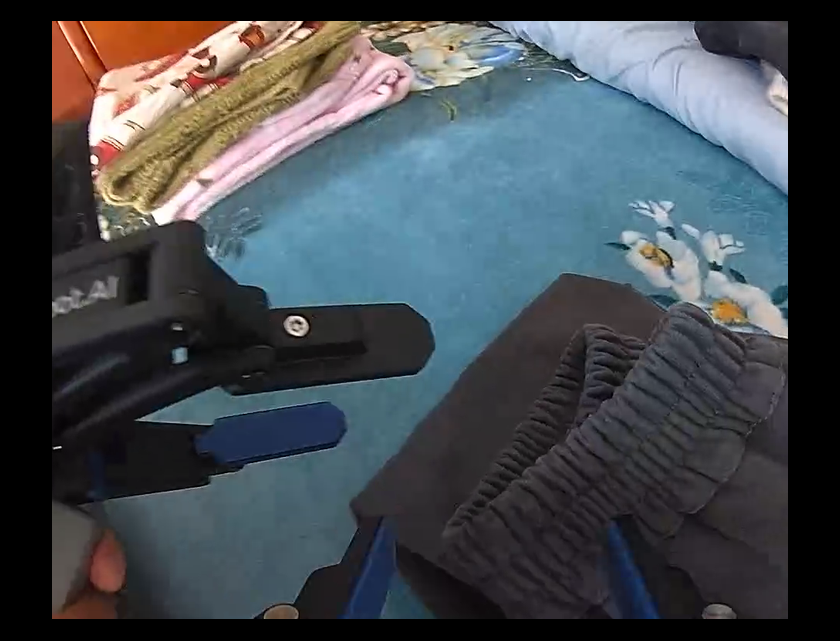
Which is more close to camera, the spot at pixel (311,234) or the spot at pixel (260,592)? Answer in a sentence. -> Looking at the spot at pixel (311,234) and the spot at pixel (260,592), the camera sits closer to the spot at pixel (260,592).
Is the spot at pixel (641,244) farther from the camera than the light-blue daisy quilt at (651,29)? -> no
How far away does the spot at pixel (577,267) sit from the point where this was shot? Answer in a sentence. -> In camera coordinates, the spot at pixel (577,267) has a depth of 31 cm.
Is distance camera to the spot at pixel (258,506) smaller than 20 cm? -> no
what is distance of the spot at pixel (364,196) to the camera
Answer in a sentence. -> In camera coordinates, the spot at pixel (364,196) has a depth of 39 cm.
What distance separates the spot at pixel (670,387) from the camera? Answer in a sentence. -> The spot at pixel (670,387) is at a depth of 13 cm.
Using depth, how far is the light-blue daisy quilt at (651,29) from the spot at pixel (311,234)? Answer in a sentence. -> In the real scene, the light-blue daisy quilt at (651,29) and the spot at pixel (311,234) are separated by 41 cm, point to point.
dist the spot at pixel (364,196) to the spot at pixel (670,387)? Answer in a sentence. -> Measured point to point, the spot at pixel (364,196) and the spot at pixel (670,387) are 32 cm apart.
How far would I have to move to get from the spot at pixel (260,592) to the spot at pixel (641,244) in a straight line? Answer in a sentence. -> The straight-line distance between the spot at pixel (260,592) and the spot at pixel (641,244) is 33 cm.
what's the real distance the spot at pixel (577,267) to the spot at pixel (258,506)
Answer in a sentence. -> The estimated distance from the spot at pixel (258,506) to the spot at pixel (577,267) is 25 cm.
